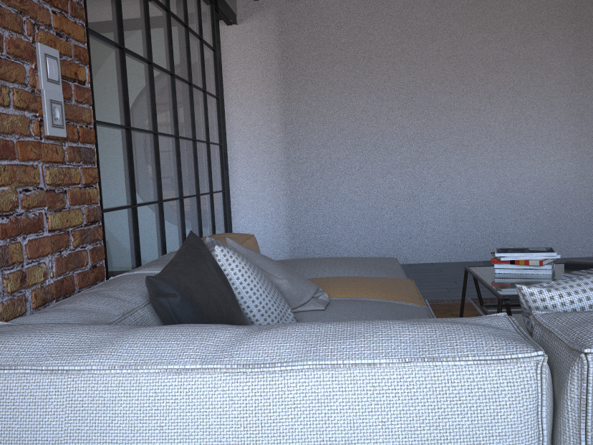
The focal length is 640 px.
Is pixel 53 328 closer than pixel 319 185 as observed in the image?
Yes

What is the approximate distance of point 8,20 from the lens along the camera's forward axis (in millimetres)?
1610

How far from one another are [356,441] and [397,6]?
556 cm

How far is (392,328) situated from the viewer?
1.06 metres

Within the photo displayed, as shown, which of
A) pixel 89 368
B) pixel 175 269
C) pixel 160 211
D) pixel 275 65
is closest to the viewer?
pixel 89 368

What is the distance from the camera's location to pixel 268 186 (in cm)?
619

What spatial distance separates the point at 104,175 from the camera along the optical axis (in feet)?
8.87

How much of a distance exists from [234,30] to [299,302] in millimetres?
4381

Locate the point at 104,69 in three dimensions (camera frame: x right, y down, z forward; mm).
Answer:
(-842, -671, 2771)

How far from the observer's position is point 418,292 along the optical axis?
9.55 ft

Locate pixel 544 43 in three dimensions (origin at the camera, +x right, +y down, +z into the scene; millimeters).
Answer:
(2239, -1617, 5859)

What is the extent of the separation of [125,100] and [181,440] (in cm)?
232

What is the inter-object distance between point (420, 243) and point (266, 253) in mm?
1486

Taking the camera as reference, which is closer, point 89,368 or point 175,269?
point 89,368

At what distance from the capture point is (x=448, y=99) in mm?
5973

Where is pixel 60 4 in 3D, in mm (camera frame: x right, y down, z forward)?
(-717, -661, 1912)

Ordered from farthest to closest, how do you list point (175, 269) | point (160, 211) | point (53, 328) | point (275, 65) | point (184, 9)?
point (275, 65), point (184, 9), point (160, 211), point (175, 269), point (53, 328)

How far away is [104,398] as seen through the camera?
1.01m

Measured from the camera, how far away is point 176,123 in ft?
12.7

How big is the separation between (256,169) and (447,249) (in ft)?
6.53

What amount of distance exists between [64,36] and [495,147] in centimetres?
478

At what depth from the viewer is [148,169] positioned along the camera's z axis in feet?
10.8

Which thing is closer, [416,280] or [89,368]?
[89,368]
